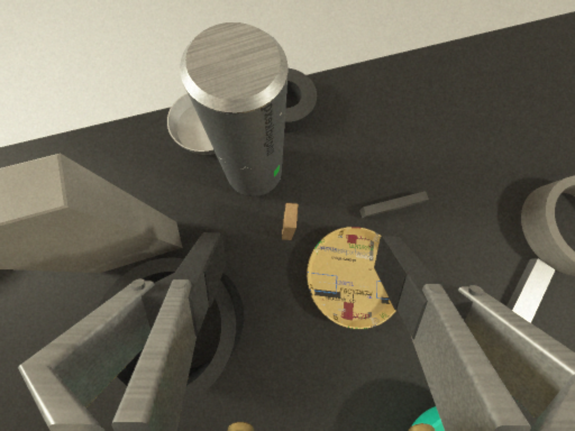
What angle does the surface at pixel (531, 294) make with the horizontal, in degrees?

0

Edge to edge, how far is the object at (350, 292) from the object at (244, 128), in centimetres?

6.6

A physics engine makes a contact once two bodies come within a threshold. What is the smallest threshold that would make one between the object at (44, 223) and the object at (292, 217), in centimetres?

8.9

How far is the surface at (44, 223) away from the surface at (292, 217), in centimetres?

13.0

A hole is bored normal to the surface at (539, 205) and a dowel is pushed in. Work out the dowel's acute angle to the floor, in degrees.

0

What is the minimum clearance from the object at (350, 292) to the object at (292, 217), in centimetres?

2.1

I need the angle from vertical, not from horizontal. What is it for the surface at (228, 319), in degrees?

89

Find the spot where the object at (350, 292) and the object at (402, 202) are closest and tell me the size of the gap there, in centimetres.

1.3

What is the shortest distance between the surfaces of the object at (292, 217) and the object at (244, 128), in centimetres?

3.0

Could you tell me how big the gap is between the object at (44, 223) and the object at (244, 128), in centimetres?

6.0

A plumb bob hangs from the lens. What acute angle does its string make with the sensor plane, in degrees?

76

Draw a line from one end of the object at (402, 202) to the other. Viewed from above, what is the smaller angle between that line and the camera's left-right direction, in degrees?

15

